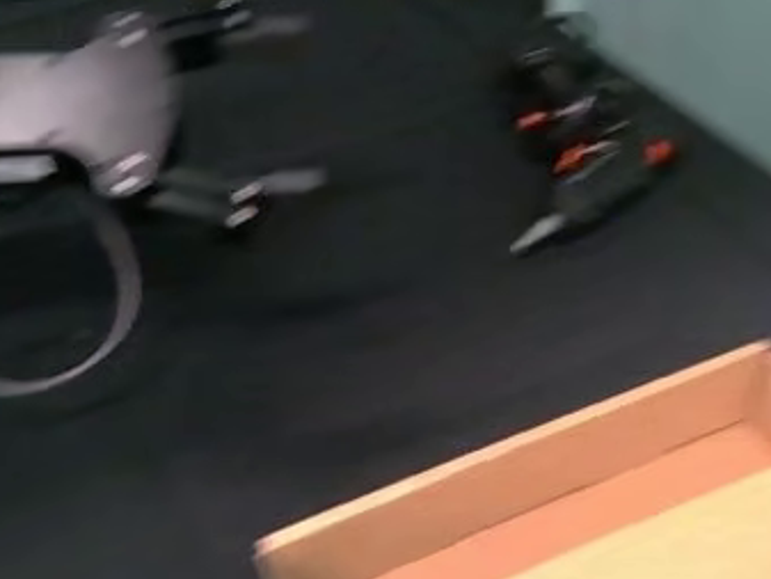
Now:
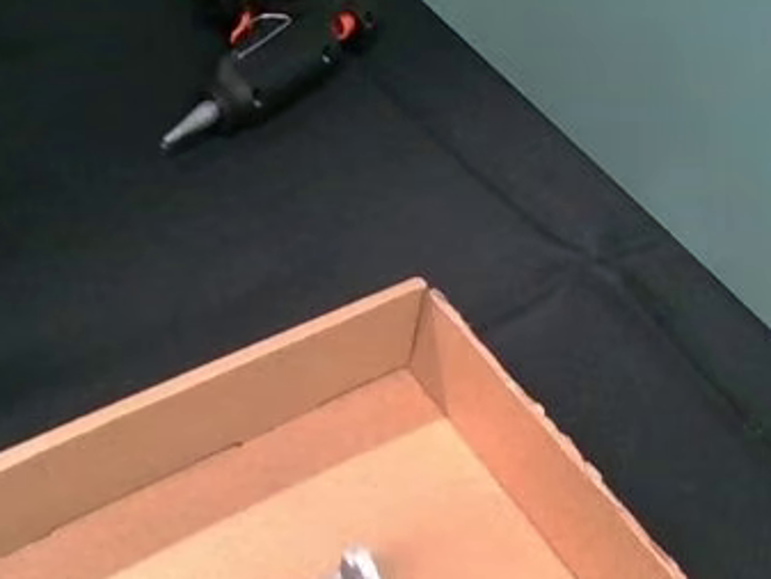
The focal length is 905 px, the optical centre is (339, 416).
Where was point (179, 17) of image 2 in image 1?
[511, 154]
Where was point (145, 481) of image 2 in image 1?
[530, 505]
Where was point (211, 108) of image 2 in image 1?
[553, 220]
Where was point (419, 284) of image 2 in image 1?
[766, 346]
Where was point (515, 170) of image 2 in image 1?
out of view
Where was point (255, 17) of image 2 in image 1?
[581, 150]
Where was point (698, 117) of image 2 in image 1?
out of view
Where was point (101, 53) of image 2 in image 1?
[452, 184]
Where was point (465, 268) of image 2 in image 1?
out of view
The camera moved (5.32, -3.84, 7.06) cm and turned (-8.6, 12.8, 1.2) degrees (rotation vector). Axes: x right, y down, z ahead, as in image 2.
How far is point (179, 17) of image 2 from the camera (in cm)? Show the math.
Match in image 1: (511, 154)
Lens distortion: small
Without the rotation = (511, 154) rotated by (8.6, -12.8, -1.2) degrees = (303, 3)
Shift in x = 303 - 179 = 124 px
Pixels from centre = 303 - 339 = -36 px
Depth = (focal length * move right - pixels from centre * move ahead) / shift = (905 * 5.32 - (-36) * 7.06) / 124 = (4814.6 - (-254.16)) / 124 = 5068.76 / 124 = 40.9 cm
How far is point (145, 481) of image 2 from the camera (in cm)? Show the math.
Match in image 1: (530, 505)
Lens distortion: small
Without the rotation = (530, 505) rotated by (8.6, -12.8, -1.2) degrees = (325, 366)
Shift in x = 325 - 145 = 180 px
Pixels from centre = 325 - 339 = -14 px
Depth = (focal length * move right - pixels from centre * move ahead) / shift = (905 * 5.32 - (-14) * 7.06) / 180 = (4814.6 - (-98.84)) / 180 = 4913.44 / 180 = 27.3 cm
